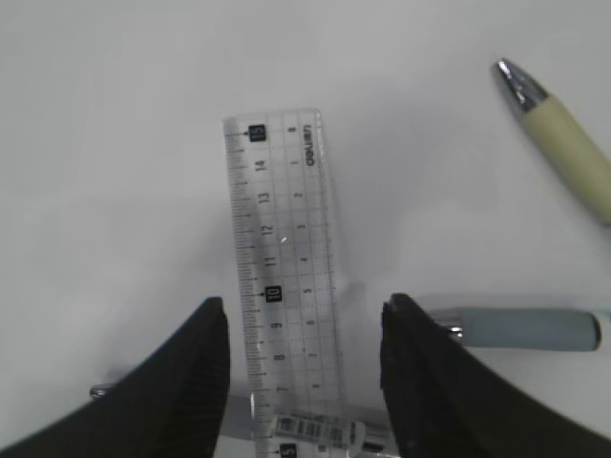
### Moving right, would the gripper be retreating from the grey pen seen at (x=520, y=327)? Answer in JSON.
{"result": false}

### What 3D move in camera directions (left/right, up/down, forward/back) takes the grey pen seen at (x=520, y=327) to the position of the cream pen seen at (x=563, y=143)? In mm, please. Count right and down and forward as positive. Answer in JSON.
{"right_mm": 8, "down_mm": -53, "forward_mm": -9}

